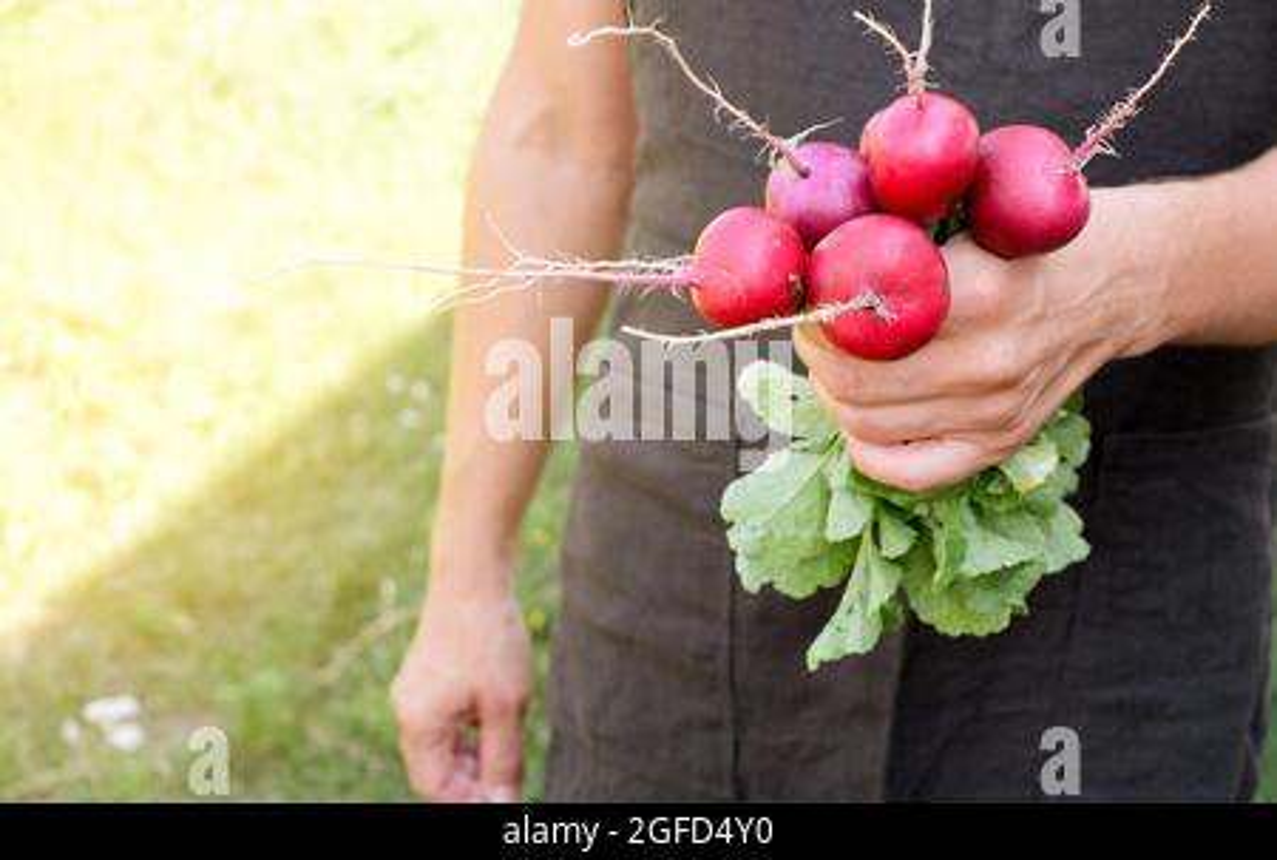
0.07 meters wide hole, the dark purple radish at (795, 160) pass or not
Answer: Yes
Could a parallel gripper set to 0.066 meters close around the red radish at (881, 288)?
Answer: Yes
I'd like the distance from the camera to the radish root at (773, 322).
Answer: Roughly 0.906 meters
